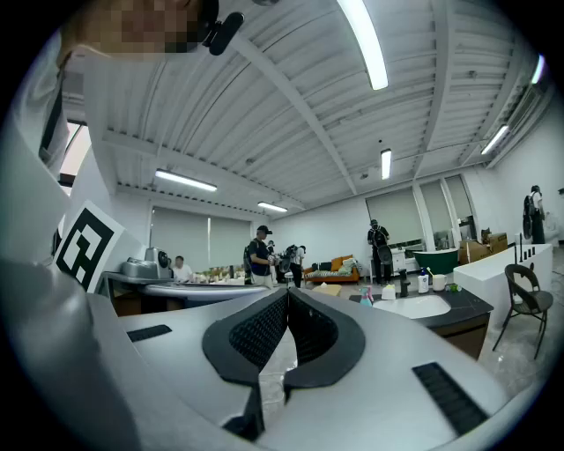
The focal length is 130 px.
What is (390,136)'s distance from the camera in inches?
69.92

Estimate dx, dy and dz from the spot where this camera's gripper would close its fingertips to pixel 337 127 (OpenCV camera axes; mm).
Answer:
(786, -1551, 1591)

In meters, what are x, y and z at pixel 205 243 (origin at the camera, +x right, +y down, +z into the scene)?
(-2.618, 0.600, 3.887)

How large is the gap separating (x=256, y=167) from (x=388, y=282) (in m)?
4.123

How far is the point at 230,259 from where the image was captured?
443.4 centimetres

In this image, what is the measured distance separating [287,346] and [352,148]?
3.341m

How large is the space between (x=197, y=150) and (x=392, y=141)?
3550 millimetres

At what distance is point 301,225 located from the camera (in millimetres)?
5203

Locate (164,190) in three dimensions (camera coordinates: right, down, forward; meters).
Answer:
(-3.298, -0.924, 2.777)

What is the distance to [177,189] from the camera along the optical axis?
2908mm

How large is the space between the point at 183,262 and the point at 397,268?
5.655m

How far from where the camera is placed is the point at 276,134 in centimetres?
181.0

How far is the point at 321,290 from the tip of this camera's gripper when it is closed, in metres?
2.215

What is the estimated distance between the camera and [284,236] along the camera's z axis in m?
5.587

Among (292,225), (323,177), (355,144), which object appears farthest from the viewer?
(292,225)

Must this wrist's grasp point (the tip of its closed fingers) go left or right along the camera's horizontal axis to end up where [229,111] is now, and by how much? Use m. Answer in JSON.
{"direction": "left", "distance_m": 0.722}

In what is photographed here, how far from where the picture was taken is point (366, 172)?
256.4 cm

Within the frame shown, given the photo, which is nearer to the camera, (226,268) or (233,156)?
(233,156)

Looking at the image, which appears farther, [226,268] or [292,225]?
[292,225]

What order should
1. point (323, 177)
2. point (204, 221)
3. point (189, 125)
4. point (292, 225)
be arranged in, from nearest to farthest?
point (189, 125)
point (323, 177)
point (204, 221)
point (292, 225)

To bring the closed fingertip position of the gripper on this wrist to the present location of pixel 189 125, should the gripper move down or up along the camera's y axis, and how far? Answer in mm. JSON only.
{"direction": "up", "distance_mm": 1440}

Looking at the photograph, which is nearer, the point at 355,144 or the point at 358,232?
the point at 355,144

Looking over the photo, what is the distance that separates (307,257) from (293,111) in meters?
4.457

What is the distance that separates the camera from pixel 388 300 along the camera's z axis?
0.681 meters

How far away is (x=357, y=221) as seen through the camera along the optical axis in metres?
4.076

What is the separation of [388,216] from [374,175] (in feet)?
4.424

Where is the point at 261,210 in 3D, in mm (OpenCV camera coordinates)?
(-1039, -605, 5309)
